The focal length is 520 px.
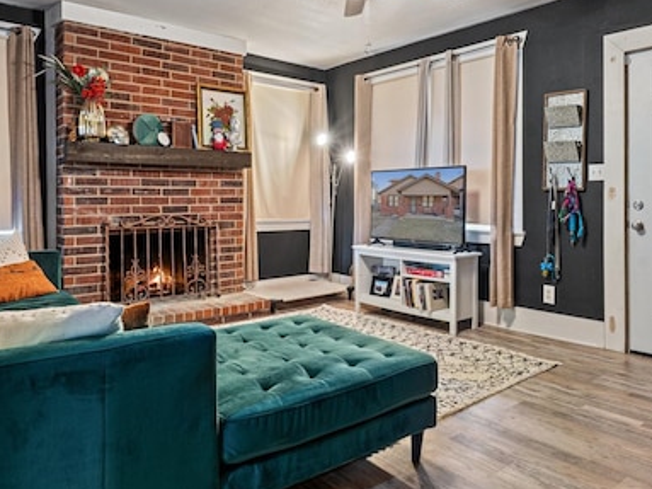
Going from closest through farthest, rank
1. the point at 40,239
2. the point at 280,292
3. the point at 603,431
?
the point at 603,431
the point at 40,239
the point at 280,292

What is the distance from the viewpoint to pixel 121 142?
4263mm

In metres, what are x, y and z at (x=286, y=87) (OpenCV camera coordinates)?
(-0.41, -1.71, 5.61)

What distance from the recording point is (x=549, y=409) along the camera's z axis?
255cm

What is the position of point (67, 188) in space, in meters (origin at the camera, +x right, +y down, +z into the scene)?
(-1.93, -0.44, 4.18)

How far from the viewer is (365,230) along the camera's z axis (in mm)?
5158

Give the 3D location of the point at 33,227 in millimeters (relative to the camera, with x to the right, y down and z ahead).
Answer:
(-2183, -145, 4232)

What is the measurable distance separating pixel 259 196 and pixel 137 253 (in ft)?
4.77

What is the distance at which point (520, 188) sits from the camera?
397 centimetres

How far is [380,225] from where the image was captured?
15.6ft

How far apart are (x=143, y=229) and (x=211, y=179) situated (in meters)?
0.73

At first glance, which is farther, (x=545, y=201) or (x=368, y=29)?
(x=368, y=29)

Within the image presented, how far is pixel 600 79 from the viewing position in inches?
133

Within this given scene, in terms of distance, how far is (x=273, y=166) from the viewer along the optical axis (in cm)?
559

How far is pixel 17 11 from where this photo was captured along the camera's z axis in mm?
4213

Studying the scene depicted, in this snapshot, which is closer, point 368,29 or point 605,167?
point 605,167

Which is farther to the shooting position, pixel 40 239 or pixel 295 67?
pixel 295 67

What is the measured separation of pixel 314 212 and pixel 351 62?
169 centimetres

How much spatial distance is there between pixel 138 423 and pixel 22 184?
3344mm

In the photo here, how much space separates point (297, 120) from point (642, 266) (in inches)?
149

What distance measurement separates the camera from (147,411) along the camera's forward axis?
4.97 feet

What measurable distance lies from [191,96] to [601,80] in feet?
11.1

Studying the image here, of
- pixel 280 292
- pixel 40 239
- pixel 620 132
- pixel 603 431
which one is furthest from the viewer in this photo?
pixel 280 292
